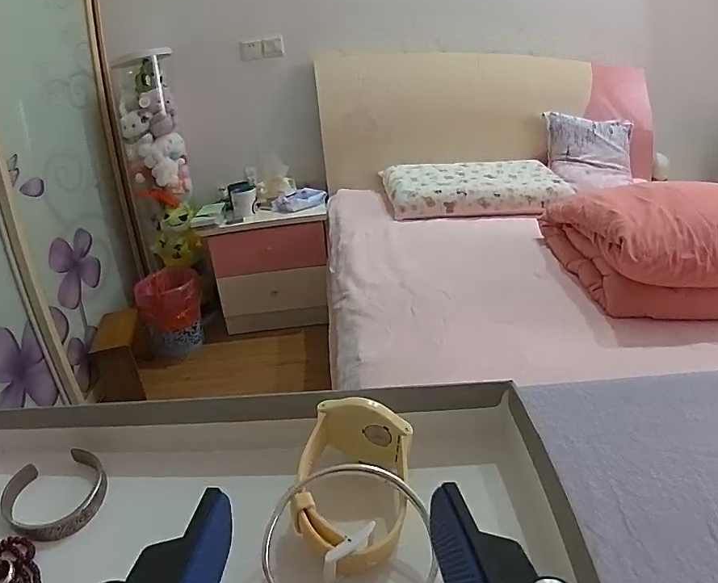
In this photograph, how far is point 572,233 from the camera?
1276 mm

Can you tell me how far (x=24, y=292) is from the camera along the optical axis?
1.250 m

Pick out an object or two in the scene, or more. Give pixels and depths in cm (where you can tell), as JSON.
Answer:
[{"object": "silver bangle", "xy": [350, 551]}, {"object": "white tray", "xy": [534, 445], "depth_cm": 21.0}]

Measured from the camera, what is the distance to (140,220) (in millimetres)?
1963

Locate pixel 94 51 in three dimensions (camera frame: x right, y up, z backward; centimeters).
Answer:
(-106.9, 105.9, -171.0)

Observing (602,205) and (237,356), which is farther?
(237,356)

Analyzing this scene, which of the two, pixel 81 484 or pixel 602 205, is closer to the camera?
pixel 81 484

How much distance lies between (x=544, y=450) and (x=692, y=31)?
8.725 ft

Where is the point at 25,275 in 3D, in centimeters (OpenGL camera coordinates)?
(-97.5, 8.4, -123.9)

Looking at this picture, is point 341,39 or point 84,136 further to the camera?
point 341,39

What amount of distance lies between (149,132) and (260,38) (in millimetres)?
585

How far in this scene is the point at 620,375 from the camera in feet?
2.662

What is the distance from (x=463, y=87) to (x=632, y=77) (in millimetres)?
825

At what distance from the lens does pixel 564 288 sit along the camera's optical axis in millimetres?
1127

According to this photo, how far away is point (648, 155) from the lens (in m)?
1.930

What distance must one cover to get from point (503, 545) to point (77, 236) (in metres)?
1.831

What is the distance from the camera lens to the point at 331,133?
1.938m

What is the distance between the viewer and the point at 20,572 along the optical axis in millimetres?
166
